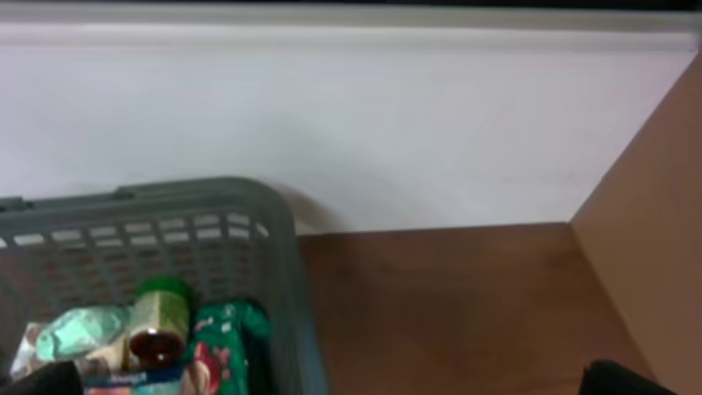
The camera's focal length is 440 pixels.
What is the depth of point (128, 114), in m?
0.56
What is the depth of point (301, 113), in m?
0.59
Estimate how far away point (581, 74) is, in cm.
58.5
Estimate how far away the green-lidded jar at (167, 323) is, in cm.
48.6
